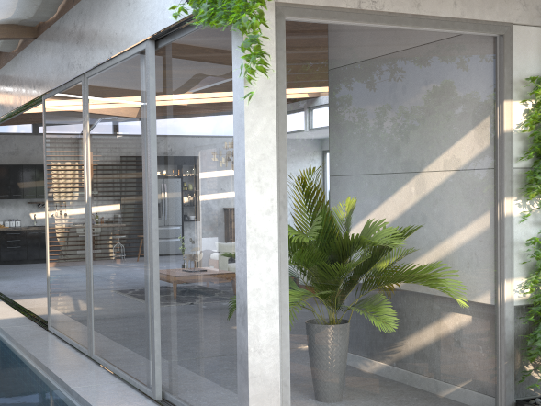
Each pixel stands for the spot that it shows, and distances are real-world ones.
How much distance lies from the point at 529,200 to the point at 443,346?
1197mm

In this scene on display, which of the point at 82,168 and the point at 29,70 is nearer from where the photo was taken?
the point at 82,168

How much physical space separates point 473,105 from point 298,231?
5.11 feet

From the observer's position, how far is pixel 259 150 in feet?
15.5

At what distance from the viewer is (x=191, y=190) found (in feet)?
18.5

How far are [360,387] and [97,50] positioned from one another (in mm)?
3897

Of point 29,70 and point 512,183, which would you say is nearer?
point 512,183

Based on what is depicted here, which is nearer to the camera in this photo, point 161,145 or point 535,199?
point 535,199

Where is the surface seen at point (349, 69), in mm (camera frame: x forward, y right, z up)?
(5068, 481, 819)

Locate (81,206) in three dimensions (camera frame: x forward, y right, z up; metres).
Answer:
(7.92, -1.86, -0.03)

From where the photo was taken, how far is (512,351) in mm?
5651

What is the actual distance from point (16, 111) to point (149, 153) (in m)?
5.52

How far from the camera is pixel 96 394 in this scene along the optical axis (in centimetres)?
633

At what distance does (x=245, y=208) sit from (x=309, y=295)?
70 centimetres

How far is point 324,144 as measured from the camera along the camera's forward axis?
16.4 feet

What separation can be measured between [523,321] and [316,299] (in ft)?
5.66

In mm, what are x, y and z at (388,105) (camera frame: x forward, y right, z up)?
(5206, 735, 614)

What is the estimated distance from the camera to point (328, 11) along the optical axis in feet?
16.2

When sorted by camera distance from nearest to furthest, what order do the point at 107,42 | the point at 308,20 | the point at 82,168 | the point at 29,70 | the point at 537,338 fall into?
the point at 308,20
the point at 537,338
the point at 107,42
the point at 82,168
the point at 29,70

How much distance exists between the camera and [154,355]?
240 inches

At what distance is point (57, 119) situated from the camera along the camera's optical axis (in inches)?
343

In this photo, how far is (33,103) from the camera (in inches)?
395

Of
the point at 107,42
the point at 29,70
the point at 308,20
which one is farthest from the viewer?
the point at 29,70
